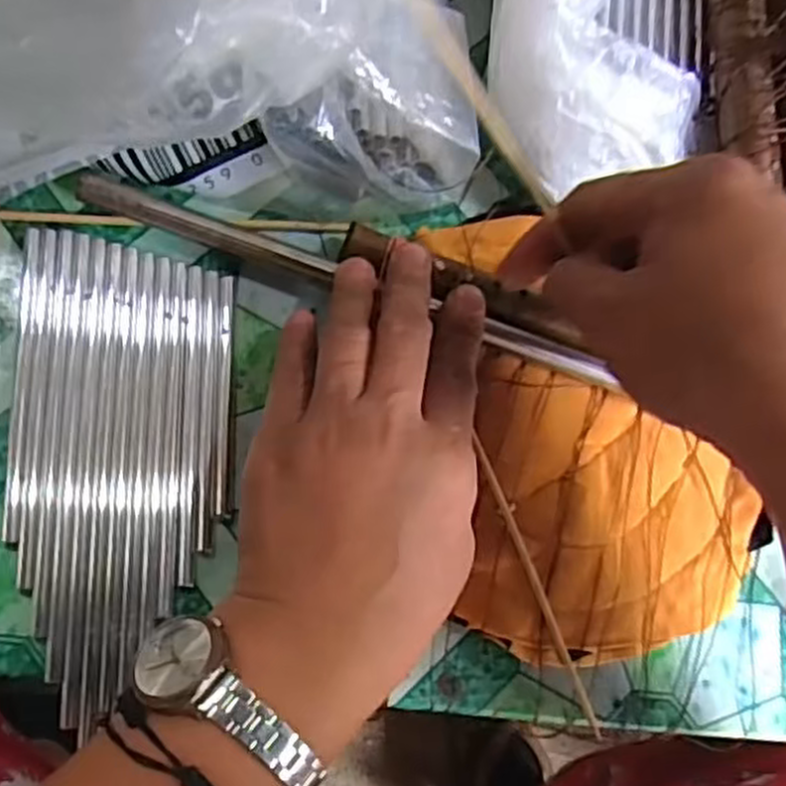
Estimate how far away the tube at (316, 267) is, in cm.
31.5
